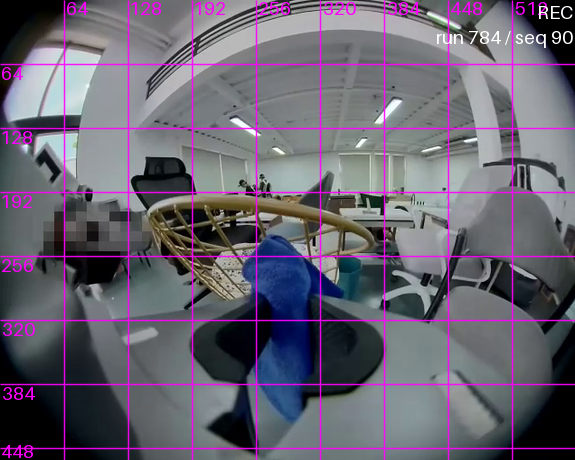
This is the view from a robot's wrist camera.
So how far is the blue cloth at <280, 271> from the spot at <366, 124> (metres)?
4.78
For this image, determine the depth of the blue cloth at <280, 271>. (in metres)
0.10
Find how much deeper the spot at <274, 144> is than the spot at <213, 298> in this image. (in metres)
3.82
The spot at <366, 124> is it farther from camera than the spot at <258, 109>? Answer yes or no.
Yes.
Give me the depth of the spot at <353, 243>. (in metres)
1.34
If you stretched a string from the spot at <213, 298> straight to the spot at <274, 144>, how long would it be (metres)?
5.39
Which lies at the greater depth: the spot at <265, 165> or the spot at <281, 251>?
spot at <265, 165>
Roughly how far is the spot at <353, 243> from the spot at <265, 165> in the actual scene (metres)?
5.32
